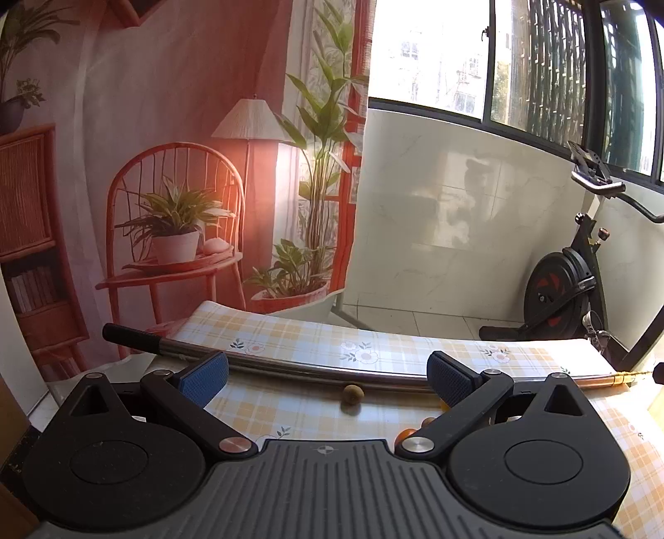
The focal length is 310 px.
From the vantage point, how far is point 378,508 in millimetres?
43

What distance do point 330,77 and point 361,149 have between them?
12.49 inches

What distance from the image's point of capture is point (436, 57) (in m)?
1.183

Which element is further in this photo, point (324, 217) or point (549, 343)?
point (324, 217)

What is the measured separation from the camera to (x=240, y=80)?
703 mm

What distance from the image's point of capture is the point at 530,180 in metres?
1.260

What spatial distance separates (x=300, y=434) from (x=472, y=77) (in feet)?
5.507

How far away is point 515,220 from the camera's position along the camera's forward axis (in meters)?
1.361

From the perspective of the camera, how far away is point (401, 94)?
1.304 metres

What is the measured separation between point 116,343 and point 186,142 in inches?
21.00

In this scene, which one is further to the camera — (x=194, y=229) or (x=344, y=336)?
(x=194, y=229)

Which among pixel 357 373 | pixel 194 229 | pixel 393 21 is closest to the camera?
pixel 357 373

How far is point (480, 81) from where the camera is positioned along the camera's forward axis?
3.946 feet

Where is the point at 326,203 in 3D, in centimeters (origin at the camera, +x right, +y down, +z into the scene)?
(0.1, -27.8, 110.5)

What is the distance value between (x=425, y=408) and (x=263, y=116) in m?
0.839

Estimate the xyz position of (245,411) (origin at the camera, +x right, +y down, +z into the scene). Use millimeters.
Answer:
(-105, 170, 368)

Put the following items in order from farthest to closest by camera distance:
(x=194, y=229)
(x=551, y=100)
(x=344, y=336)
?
(x=551, y=100) → (x=194, y=229) → (x=344, y=336)

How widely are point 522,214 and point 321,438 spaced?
152.0 centimetres

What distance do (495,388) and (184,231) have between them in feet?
2.798

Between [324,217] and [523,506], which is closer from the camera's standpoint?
[523,506]

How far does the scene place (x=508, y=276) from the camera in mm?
1485

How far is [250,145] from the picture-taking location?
2.687 ft

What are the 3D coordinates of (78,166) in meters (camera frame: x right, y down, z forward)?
(-0.589, -0.271, 0.523)
